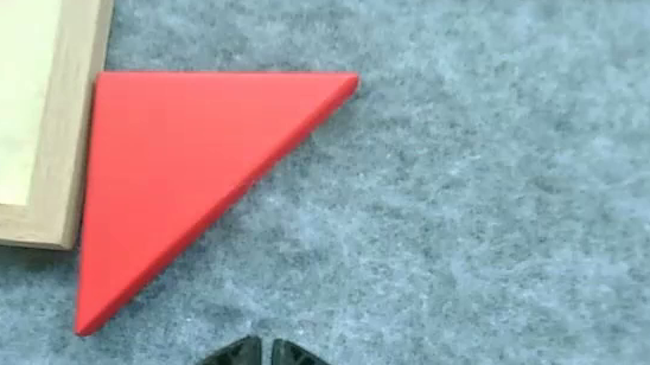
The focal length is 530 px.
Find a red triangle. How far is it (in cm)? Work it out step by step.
Pixel: (182, 141)
Edges: (99, 77), (223, 211)
Span in the image = sqrt((223 - 99)**2 + (211 - 77)**2) = 183 px
True span ~ 4.8 cm
Distance = focal length * true span / span in the image = 530 * 4.8 / 183 = 13.9 cm
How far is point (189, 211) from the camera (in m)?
0.131
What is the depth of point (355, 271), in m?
0.140
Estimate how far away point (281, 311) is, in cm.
13.8
